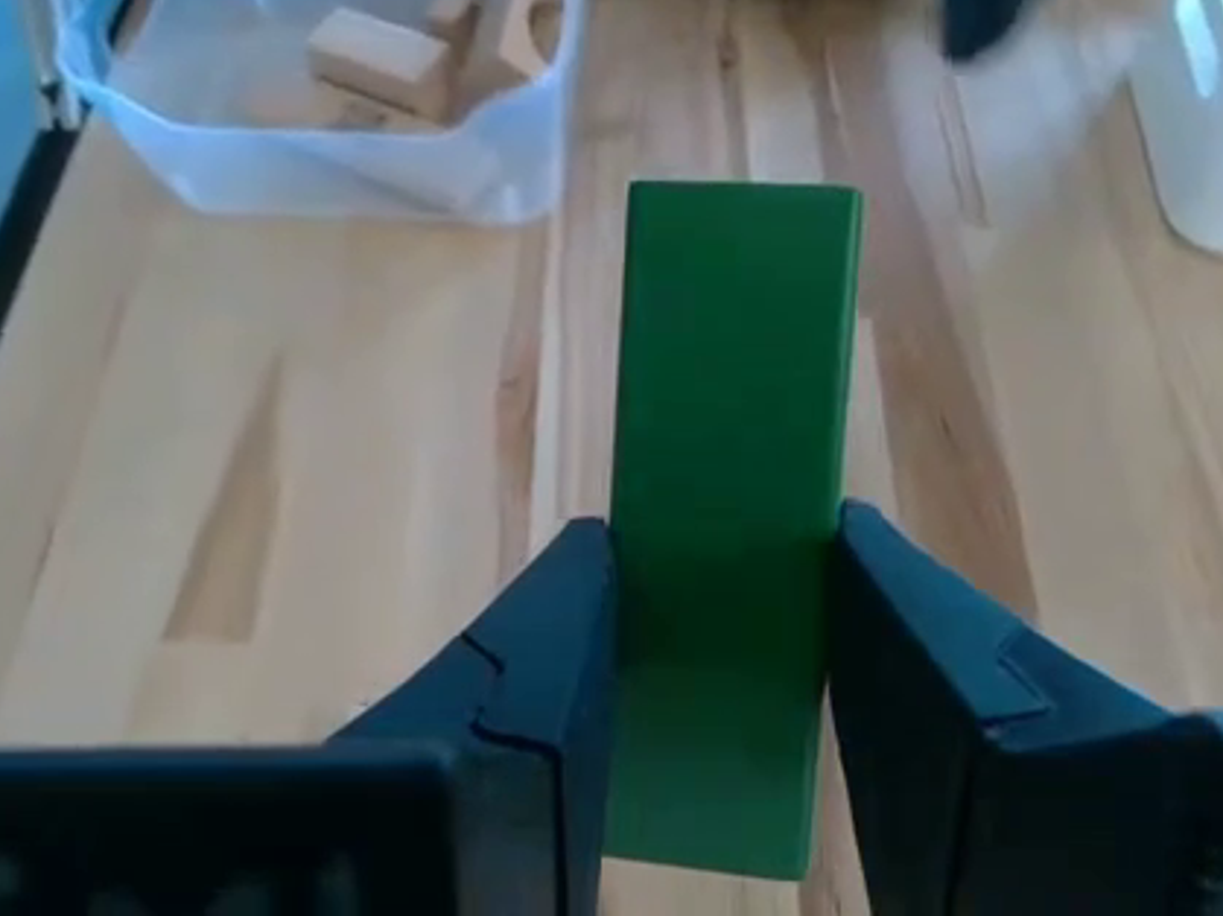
Operator: Looking at the gripper camera image, is the plain wood block at (377, 56) narrower than 6cm?
A: No
B: Yes
Robot: B: Yes
Operator: Picture the camera frozen in place: which way must the plain wood block at (377, 56) move to reach the horizontal centre of the image?
A: right
B: left
Robot: A: right
